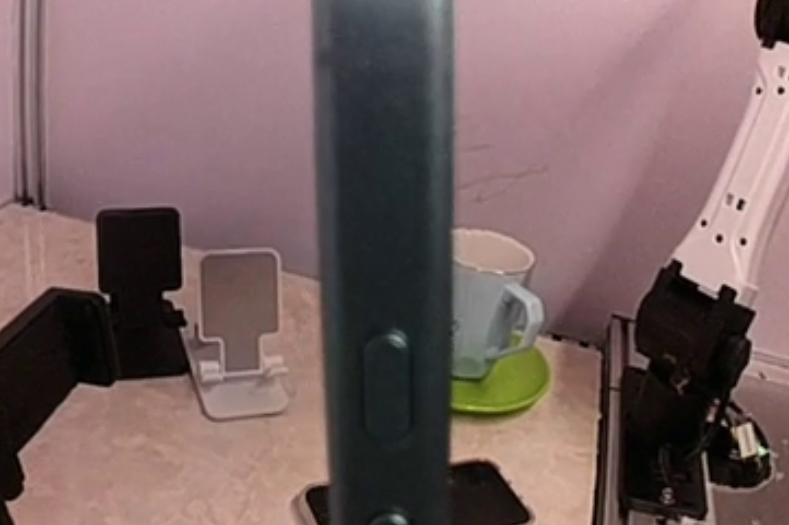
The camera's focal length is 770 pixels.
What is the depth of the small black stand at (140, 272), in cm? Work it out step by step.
Physical span ≈ 13.5 cm
Edges: (136, 208), (147, 377)
Apparent span = √((147 - 136)² + (377 - 208)²) = 169 px
Depth = focal length × physical span / apparent span = 770 × 13.5 / 169 = 61.5 cm
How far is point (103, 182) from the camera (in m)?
0.914
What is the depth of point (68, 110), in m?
0.885
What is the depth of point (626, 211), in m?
0.763
